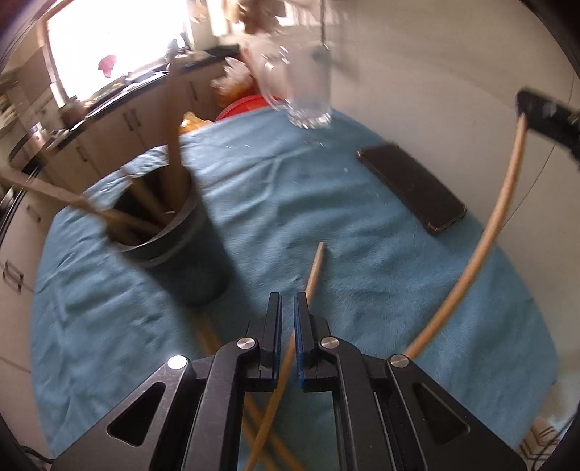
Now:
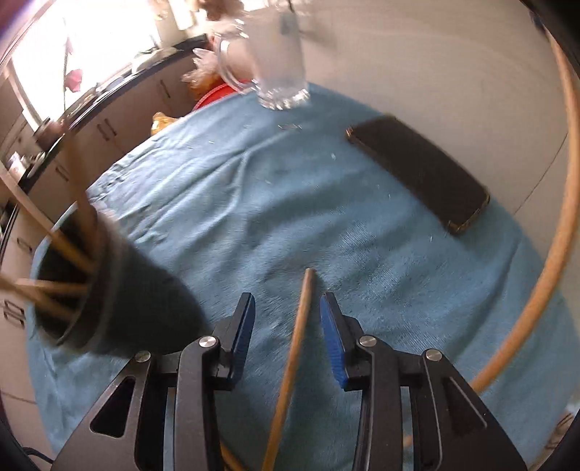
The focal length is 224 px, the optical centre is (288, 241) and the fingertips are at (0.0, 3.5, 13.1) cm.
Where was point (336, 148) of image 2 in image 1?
[349, 164]
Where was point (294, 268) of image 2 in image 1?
[311, 242]
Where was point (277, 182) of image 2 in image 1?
[301, 183]
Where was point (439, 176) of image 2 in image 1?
[425, 192]
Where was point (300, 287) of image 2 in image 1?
[315, 254]
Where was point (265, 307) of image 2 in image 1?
[287, 266]
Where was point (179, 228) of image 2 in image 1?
[219, 206]
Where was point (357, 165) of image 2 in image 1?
[363, 178]
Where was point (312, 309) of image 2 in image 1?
[323, 270]
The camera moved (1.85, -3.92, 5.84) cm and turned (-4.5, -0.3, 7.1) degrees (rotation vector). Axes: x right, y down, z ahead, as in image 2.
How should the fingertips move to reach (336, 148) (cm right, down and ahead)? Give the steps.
In image 1: (349, 164)
Lens distortion: small
With the camera's turn undone = (349, 164) rotated by (4.5, 0.3, -7.1) degrees = (341, 136)
Shift in y = 136 - 148 = -12 px
Pixels from centre = 136 - 241 = -105 px
Depth = (focal length * move down - pixels from centre * move ahead) / shift = (224 * (-3.92) - (-105) * 5.84) / (-12) = (-878.08 - (-613.2)) / (-12) = -264.88 / (-12) = 22.1 cm
Right of the camera ~ 5.2 cm
Down from the camera ~ -10.0 cm
Offset = (right, down, depth) - fingertips = (5.2, -10.0, 22.1) - (0.0, 3.5, 13.1) = (5.2, -13.5, 9.0) cm
Between the fingers? no
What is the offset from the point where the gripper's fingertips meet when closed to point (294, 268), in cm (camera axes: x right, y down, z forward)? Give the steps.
In image 1: (311, 242)
Lens distortion: small
With the camera's turn undone = (311, 242) rotated by (4.5, 0.3, -7.1) degrees = (311, 221)
Shift in y = 221 - 268 = -47 px
Pixels from centre = 221 - 241 = -20 px
Depth = (focal length * move down - pixels from centre * move ahead) / shift = (224 * (-3.92) - (-20) * 5.84) / (-47) = (-878.08 - (-116.8)) / (-47) = -761.28 / (-47) = 16.2 cm
Right of the camera = (x - centre x) * depth / focal length = (294 - 288) * 16.2 / 224 = 0.4 cm
Down from the camera = (y - centre y) * depth / focal length = (268 - 241) * 16.2 / 224 = 2.0 cm
Offset = (right, down, depth) - fingertips = (0.4, 2.0, 16.2) - (0.0, 3.5, 13.1) = (0.4, -1.5, 3.1) cm
Between the fingers? no
